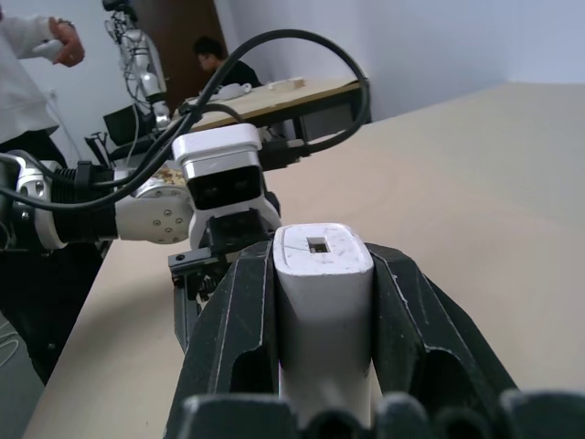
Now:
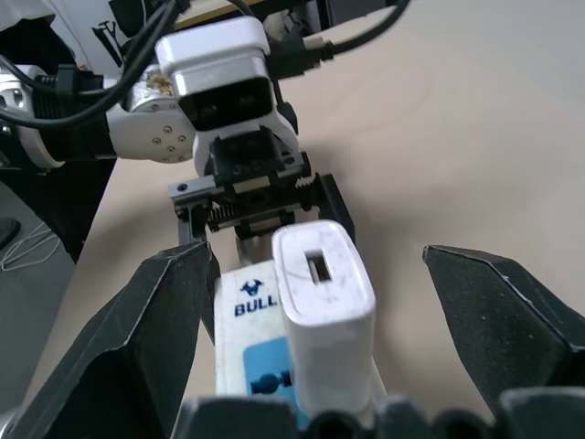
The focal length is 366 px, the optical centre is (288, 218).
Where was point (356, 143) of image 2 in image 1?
hidden
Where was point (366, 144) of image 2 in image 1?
hidden
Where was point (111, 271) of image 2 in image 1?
[97, 355]
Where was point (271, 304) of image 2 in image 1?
hidden
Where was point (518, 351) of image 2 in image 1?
on the gripper
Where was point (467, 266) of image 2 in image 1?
on the gripper
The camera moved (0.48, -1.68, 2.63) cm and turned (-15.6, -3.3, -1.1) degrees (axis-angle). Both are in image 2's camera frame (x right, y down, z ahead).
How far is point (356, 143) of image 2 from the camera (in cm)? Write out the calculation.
Same point in image 1: hidden, so can't triangulate
Estimated depth ≈ 31.2 cm
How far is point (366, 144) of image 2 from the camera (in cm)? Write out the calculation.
Same point in image 1: hidden, so can't triangulate
Estimated depth ≈ 30.6 cm
